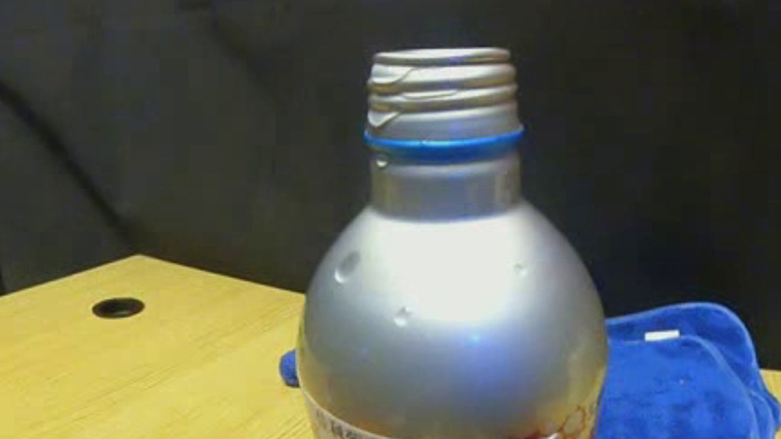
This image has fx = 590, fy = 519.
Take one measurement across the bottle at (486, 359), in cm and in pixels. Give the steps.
Physical span ≈ 5.5 cm
Edges: (302, 328), (602, 380)
Apparent span = √((602 - 302)² + (380 - 328)²) = 304 px
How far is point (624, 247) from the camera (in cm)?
43.6
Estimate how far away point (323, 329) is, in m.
0.10
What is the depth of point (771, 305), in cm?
40.4
